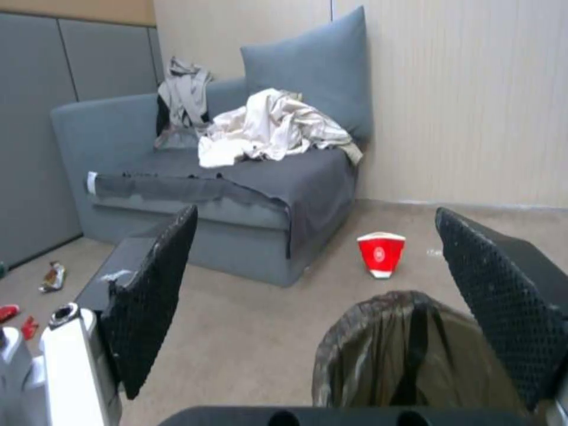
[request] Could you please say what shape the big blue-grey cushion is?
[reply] The cushion is roughly square.
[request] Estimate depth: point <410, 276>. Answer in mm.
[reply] 955
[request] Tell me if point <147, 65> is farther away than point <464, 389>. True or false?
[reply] True
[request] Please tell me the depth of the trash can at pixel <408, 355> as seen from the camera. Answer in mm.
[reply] 416
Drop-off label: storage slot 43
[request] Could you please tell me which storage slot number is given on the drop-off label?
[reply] The label gives storage slot 43.
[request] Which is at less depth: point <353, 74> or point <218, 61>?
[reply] point <353, 74>
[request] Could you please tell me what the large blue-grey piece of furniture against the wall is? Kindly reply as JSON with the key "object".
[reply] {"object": "sofa"}
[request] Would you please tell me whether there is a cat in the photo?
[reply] No, there is no cat in the photo.
